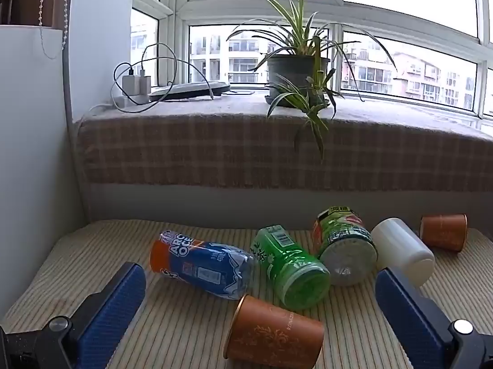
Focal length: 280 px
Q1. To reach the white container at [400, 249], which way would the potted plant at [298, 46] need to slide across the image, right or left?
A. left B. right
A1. B

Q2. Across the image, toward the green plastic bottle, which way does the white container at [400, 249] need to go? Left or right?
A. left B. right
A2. A

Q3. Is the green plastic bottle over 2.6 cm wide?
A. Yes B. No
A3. A

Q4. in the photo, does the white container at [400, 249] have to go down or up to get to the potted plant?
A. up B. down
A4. A

